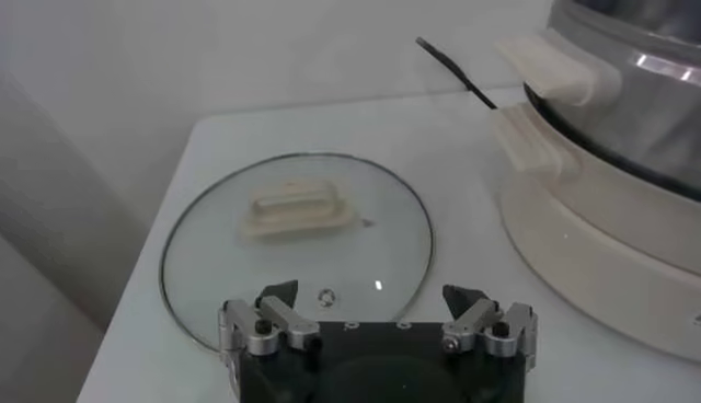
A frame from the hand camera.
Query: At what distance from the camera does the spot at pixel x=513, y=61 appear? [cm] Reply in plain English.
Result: It's roughly 24.7 cm from the lens.
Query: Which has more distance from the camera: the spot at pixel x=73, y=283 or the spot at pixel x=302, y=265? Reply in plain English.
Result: I think the spot at pixel x=73, y=283.
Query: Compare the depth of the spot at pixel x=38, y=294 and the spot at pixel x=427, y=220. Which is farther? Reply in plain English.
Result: That would be the spot at pixel x=38, y=294.
